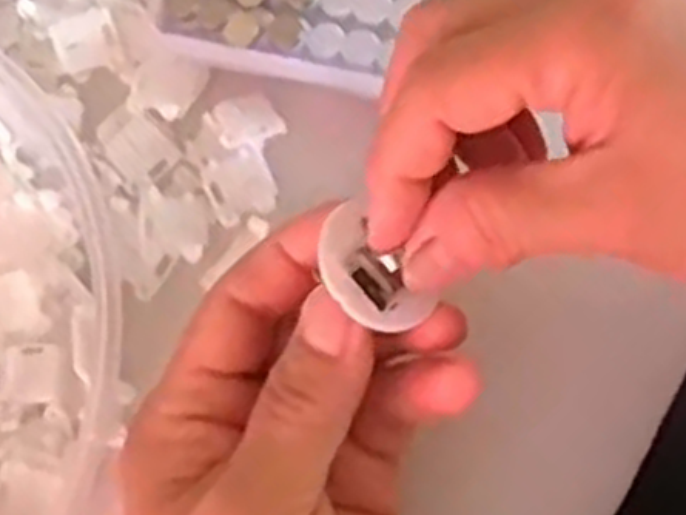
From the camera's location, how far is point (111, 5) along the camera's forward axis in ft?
1.198

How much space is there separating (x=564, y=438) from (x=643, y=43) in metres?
0.143

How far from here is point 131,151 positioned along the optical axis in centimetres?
35.1

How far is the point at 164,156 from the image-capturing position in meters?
0.352

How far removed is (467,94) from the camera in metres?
0.234

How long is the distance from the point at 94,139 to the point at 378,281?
0.133 meters

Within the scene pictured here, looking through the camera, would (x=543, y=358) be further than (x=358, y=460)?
Yes

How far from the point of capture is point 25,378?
31.7 cm

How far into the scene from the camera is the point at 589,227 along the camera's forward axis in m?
0.235

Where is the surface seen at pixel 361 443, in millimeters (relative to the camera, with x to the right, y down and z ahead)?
(5, 47, 290)

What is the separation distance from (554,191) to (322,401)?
2.81 inches

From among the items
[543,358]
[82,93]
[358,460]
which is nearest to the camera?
[358,460]

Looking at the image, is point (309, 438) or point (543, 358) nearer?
point (309, 438)

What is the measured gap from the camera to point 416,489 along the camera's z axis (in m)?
0.322

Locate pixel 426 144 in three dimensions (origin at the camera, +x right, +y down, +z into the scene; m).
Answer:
(0.018, -0.025, 0.239)

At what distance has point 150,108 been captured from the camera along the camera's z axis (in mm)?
353

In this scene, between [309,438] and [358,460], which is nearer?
[309,438]

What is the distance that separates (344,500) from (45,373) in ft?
0.303

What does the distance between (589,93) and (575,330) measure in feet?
0.368

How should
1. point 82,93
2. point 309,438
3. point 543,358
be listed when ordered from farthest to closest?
point 82,93
point 543,358
point 309,438

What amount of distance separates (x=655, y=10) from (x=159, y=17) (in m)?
0.185

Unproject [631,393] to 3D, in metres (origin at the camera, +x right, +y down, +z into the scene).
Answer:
(0.083, 0.039, 0.322)

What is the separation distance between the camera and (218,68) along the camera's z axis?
0.357 m
